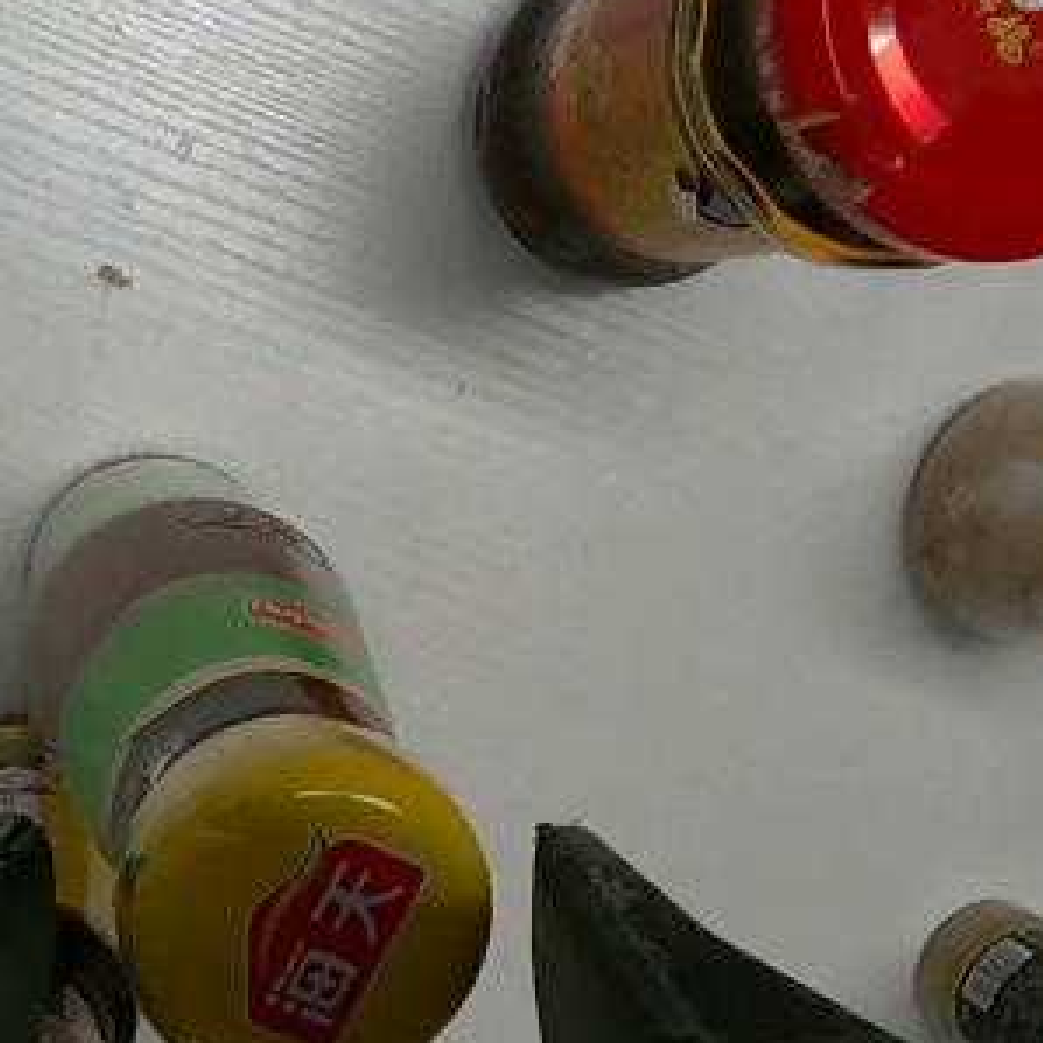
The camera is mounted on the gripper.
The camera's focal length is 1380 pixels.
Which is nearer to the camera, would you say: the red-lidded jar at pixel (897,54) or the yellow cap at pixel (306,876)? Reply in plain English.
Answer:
Between the yellow cap at pixel (306,876) and the red-lidded jar at pixel (897,54), the nearer to the camera turns out to be the yellow cap.
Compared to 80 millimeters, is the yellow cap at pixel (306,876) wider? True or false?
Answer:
false
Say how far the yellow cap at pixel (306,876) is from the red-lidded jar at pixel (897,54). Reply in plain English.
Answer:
A straight line from the yellow cap at pixel (306,876) to the red-lidded jar at pixel (897,54) would be 122 millimeters long.
